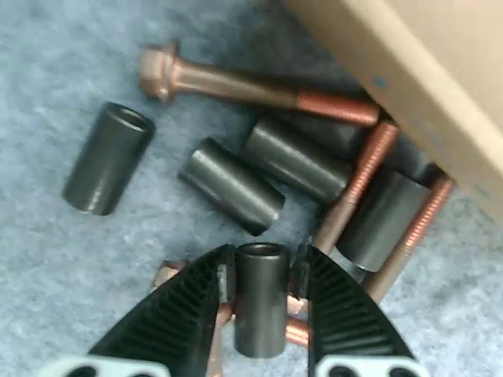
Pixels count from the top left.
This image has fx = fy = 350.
If the held sleeve located at 261,310 rolls and bumps the loose sleeve located at 106,157, does the loose sleeve located at 106,157 get pushed left or right as the camera sees it? Left.
Suppose the image is rotated 180 degrees. Which of the loose sleeve located at 106,157 or the held sleeve located at 261,310 would end up nearer the bottom edge? The loose sleeve.
Which way in the image would the flange-headed bolt located at 236,82 need to slide to cover the loose sleeve located at 106,157, right or left? Left.
